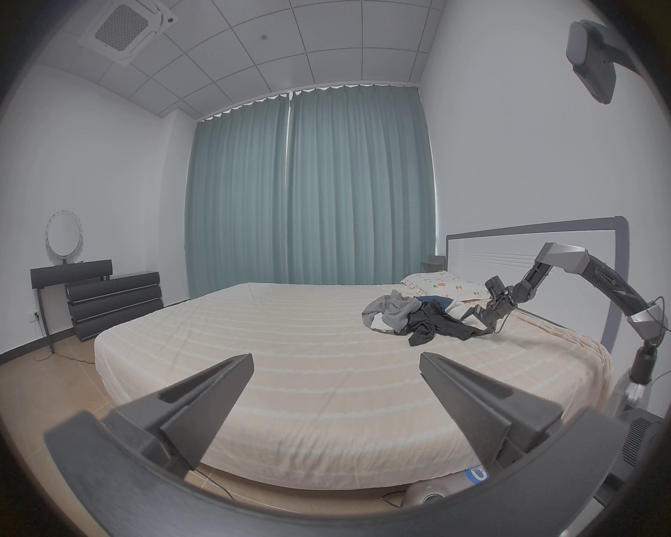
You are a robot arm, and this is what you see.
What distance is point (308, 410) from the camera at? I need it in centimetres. The depth is 31.8cm.
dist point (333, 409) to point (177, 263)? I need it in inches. I get 113.0in.
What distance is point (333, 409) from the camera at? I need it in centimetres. It's 32.1cm away.
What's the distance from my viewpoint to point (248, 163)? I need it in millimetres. It's roughly 1980mm from the lens.
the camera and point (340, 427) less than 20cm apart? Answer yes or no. no
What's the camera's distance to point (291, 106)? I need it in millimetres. I'd say 1838mm.
